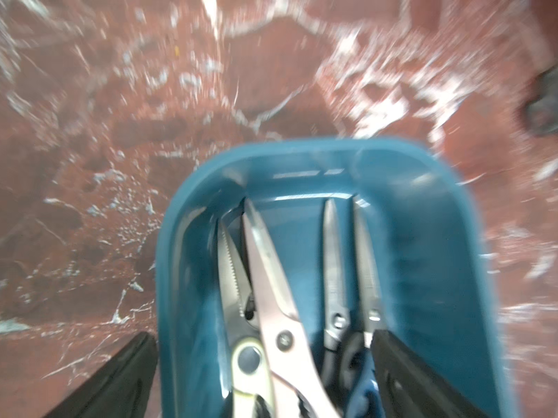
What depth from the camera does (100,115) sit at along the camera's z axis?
16.1cm

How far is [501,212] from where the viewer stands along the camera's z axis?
219 millimetres

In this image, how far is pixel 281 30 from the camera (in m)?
0.197

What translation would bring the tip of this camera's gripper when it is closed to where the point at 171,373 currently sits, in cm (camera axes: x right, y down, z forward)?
(-3.9, 1.5, 0.0)

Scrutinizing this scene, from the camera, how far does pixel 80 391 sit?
6.0 cm

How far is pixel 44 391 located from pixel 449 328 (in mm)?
252

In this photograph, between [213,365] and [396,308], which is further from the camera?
[396,308]

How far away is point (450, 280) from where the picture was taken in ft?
0.482

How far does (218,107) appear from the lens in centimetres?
17.9

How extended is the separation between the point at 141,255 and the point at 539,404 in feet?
1.083

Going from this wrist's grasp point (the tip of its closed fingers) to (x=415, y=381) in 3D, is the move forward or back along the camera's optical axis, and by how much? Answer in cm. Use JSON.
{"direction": "back", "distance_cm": 2.4}

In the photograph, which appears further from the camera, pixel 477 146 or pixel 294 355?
pixel 477 146

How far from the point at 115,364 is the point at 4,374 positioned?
143 millimetres

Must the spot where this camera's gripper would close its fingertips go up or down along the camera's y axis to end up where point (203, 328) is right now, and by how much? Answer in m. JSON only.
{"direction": "down", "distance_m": 0.022}

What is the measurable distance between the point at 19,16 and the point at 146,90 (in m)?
0.102

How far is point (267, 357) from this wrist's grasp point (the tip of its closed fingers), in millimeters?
53

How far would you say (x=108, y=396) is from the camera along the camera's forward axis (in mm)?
63

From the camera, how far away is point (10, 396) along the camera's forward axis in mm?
133

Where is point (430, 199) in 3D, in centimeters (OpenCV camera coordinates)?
(9.1, -0.5, 14.8)

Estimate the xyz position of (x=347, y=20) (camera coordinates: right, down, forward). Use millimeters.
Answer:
(59, -156, 210)

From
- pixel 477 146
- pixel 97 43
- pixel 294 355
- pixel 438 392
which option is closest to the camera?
pixel 438 392

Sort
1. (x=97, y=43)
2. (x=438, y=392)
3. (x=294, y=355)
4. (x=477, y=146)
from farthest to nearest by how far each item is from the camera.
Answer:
(x=477, y=146)
(x=97, y=43)
(x=294, y=355)
(x=438, y=392)

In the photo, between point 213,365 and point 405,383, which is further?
point 213,365

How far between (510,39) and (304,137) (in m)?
0.235

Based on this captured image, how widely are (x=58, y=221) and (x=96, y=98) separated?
0.086 metres

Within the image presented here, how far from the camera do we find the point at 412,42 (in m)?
0.221

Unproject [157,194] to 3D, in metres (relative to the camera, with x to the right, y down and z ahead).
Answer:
(-0.088, -0.010, 0.163)
